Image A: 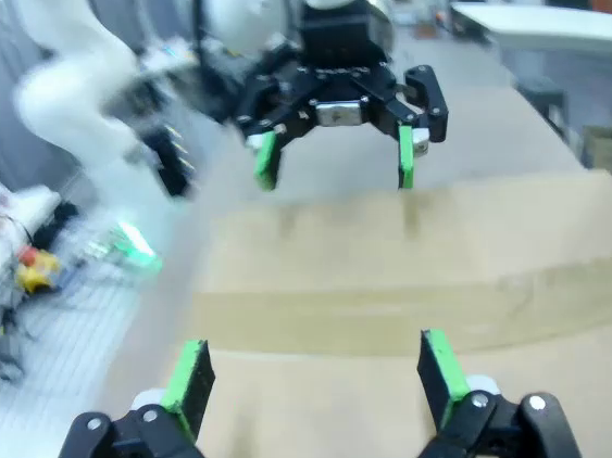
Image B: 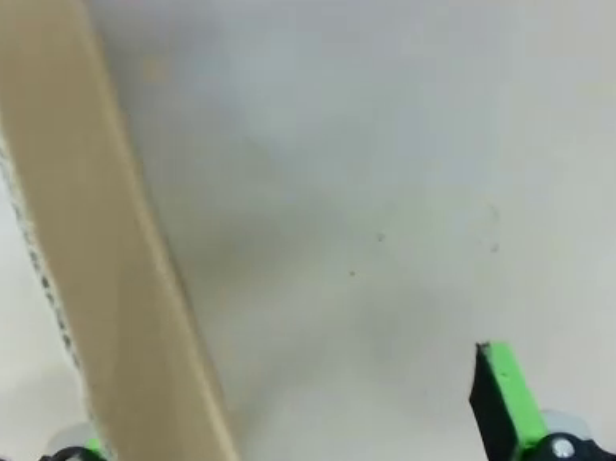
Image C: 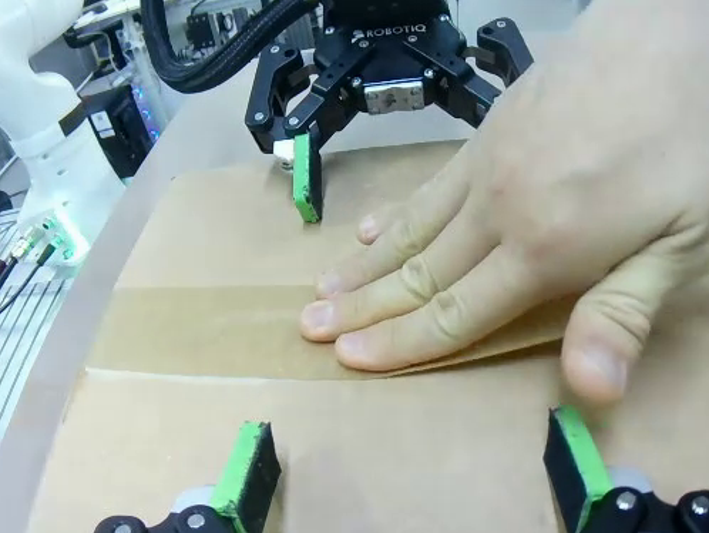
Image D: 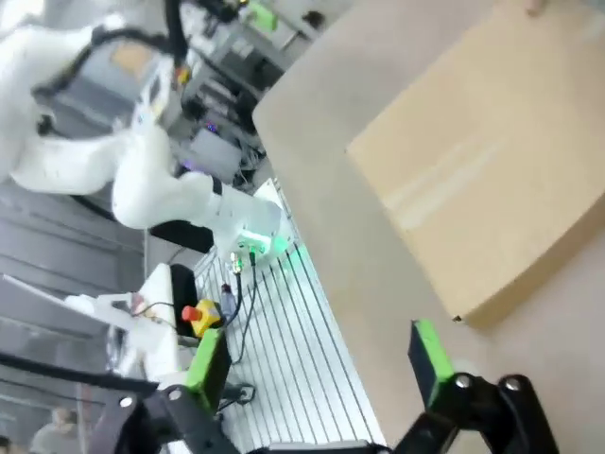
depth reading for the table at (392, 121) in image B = 319 millimetres
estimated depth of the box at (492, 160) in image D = 274 millimetres
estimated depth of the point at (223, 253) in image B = 311 millimetres
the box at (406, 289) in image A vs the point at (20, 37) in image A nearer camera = The box at (406, 289) in image A
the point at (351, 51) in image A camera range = 273 millimetres
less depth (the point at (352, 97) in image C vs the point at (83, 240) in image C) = The point at (352, 97) in image C
